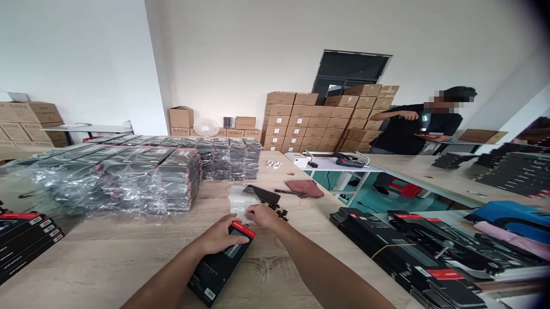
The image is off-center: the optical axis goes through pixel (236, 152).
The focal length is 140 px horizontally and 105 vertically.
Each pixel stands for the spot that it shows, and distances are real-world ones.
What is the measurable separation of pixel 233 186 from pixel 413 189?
9.319 feet

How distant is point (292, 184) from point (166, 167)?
2.015 feet

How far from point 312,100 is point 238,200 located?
241.1cm

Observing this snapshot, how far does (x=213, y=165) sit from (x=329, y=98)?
9.905 feet

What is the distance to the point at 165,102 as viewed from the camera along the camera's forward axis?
2106 millimetres

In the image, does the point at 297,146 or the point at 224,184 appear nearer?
the point at 224,184

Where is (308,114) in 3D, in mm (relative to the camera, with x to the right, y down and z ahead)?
(1185, -842, 2273)

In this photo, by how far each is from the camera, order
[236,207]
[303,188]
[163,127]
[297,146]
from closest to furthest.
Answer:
1. [236,207]
2. [303,188]
3. [163,127]
4. [297,146]

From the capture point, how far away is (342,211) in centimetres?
46.3

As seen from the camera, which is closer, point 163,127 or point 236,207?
point 236,207

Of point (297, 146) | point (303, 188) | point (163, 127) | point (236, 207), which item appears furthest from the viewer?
point (297, 146)

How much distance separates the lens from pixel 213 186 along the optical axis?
68.5 centimetres

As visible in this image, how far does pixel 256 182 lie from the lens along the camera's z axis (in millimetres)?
716

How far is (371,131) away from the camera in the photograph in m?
2.312

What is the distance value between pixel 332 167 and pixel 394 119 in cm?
108.2

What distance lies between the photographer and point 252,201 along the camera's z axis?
57.3cm

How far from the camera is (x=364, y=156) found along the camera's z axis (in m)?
1.200

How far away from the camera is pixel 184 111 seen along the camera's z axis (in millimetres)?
2269

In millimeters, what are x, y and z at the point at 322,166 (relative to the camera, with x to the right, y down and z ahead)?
(674, 145, 1080)

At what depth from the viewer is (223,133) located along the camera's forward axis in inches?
93.48

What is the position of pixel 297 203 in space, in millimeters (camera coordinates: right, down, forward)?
(260, 289, 587)

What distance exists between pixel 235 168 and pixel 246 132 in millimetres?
1876

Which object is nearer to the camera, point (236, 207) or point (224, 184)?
point (236, 207)
